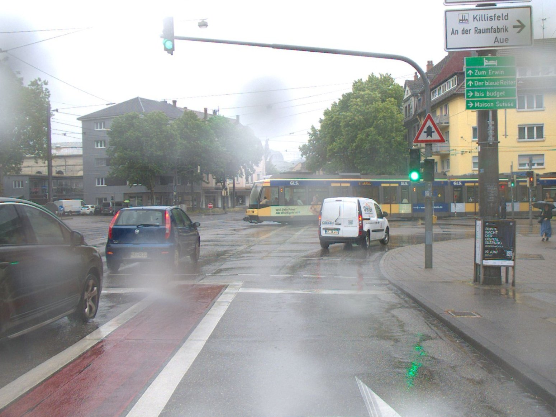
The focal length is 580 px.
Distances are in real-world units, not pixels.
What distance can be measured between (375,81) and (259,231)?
27.3 metres

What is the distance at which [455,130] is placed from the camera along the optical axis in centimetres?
1161

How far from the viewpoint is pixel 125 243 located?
42.4ft

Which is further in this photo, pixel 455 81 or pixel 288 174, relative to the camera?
pixel 288 174

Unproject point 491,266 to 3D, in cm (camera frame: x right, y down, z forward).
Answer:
(430, 112, 1148)

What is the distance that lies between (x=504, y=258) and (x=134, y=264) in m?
7.91

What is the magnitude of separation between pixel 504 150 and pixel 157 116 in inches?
2858

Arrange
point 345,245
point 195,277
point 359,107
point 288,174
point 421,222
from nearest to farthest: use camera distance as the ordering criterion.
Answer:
point 195,277 → point 345,245 → point 421,222 → point 288,174 → point 359,107

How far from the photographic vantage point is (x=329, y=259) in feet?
66.3

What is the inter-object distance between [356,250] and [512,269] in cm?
868

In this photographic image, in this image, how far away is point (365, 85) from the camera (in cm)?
1187

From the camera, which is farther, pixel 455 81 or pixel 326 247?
pixel 326 247

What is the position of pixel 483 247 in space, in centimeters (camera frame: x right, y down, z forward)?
(414, 75, 1145)

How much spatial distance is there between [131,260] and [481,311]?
781 cm

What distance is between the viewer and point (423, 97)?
11.8 metres

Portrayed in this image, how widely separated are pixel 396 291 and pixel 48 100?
252ft

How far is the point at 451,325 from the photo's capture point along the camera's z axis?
7.35 meters

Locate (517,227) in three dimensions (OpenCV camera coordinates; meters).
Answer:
(4.78, 0.35, 11.34)

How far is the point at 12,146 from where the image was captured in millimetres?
75584

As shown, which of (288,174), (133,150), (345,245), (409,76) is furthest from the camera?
(133,150)

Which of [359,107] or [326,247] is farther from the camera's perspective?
[359,107]

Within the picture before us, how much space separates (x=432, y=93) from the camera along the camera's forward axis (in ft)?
38.7

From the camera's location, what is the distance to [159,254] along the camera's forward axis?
13.0m
